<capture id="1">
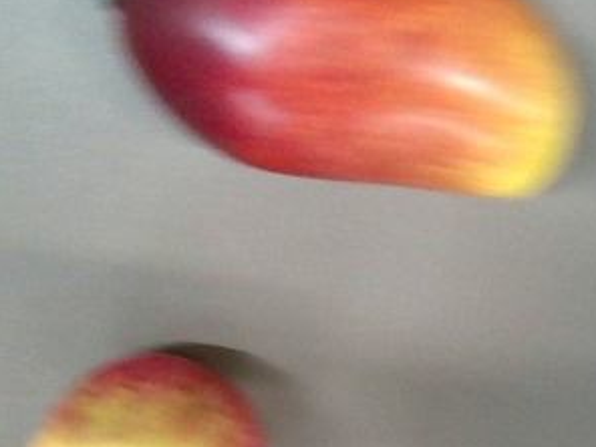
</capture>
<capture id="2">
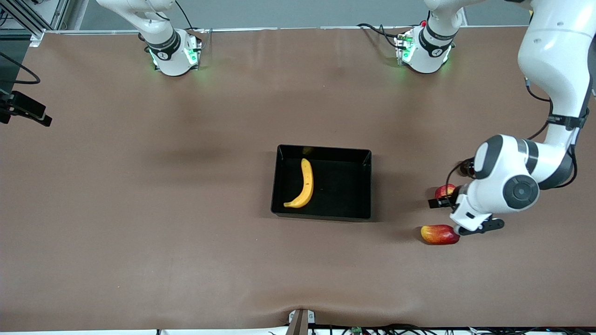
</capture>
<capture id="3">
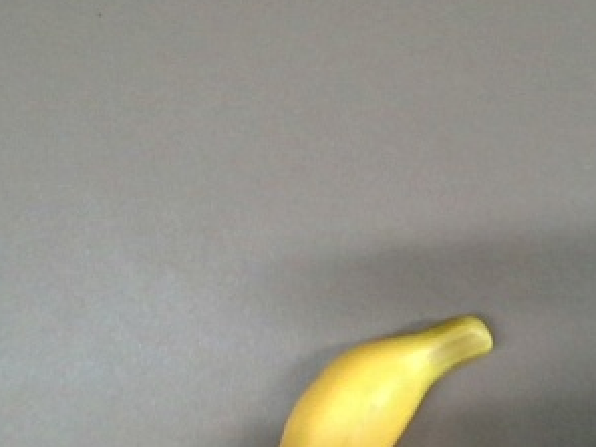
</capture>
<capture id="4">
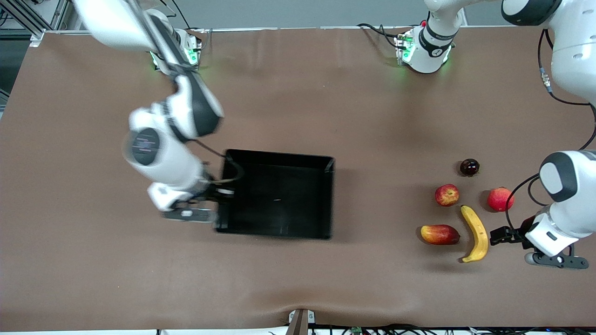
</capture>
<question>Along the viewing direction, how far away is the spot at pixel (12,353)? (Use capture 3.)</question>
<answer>0.312 m</answer>
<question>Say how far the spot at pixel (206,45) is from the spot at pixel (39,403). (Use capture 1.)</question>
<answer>0.154 m</answer>
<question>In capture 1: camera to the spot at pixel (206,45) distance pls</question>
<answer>0.190 m</answer>
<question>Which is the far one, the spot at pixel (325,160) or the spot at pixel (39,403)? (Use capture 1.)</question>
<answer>The spot at pixel (39,403)</answer>
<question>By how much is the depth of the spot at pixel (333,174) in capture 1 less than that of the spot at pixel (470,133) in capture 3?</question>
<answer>0.106 m</answer>
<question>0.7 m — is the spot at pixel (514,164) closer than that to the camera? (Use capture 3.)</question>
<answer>Yes</answer>
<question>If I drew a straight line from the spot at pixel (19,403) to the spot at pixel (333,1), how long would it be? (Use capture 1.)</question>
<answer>0.184 m</answer>
